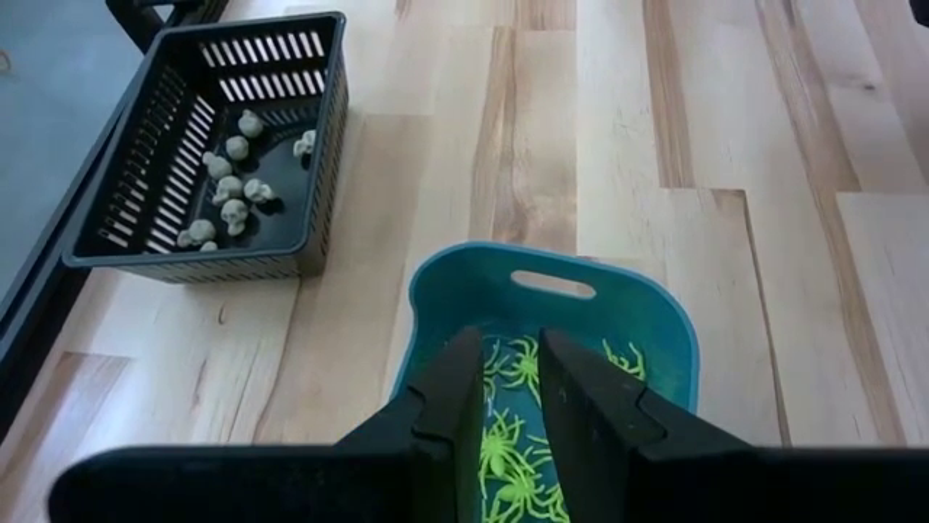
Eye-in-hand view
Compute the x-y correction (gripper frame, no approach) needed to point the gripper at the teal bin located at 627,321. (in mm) right: 51 / down: 27
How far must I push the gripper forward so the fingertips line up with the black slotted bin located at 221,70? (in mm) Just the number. 214
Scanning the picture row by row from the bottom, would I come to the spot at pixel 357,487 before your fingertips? yes
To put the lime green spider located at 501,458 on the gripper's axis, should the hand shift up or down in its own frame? down
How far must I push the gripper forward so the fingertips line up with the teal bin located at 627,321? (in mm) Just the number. 68
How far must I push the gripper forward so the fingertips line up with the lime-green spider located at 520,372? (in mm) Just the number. 83
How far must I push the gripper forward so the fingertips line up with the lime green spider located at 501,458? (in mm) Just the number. 56
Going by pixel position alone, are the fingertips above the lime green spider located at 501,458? yes
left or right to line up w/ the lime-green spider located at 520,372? right
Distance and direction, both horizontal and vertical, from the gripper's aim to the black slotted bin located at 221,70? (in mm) left: 164 / up: 70
